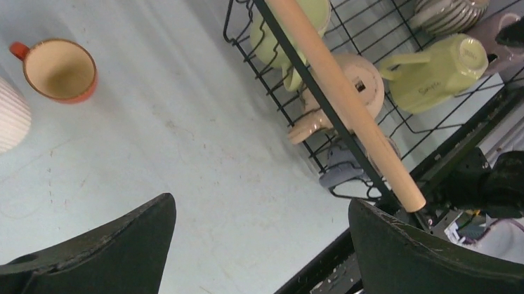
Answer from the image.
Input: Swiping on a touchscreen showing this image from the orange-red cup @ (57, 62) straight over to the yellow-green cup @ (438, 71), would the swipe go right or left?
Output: Right
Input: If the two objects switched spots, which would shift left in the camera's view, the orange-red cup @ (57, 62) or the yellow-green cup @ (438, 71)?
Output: The yellow-green cup
